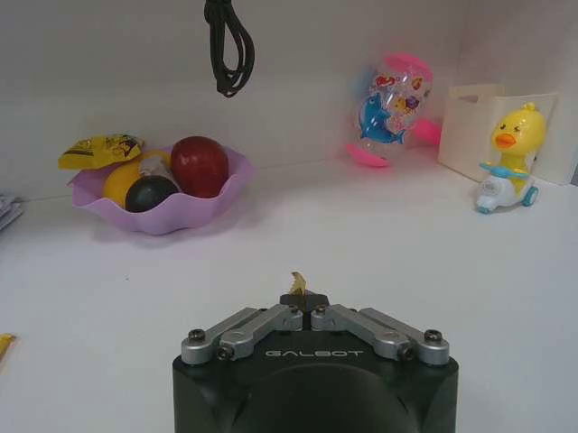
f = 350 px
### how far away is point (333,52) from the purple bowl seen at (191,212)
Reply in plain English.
The vector from the purple bowl seen at (191,212) to point (333,52) has a length of 35.0 cm.

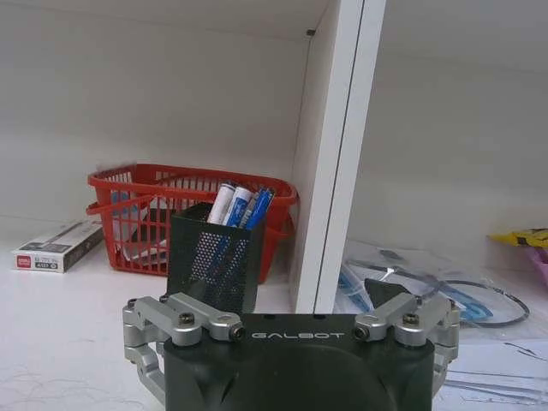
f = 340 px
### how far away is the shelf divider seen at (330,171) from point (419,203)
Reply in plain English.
The vector from point (419,203) to the shelf divider seen at (330,171) has a length of 32.5 cm.

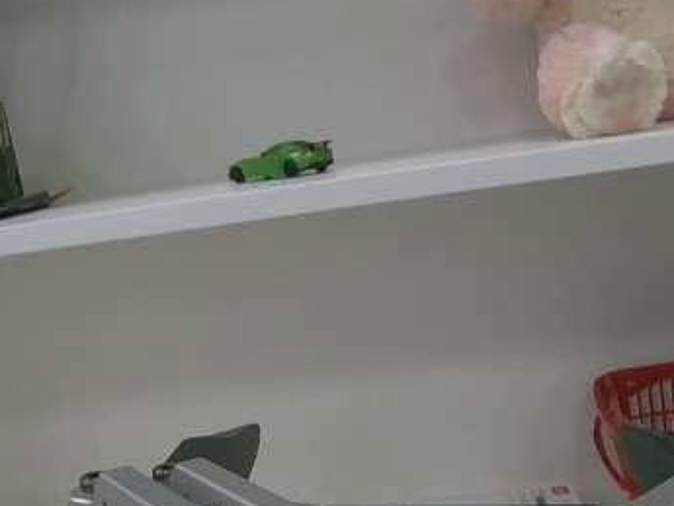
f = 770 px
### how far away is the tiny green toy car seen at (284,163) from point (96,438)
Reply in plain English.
The vector from point (96,438) to the tiny green toy car seen at (284,163) has a length of 40.3 cm.

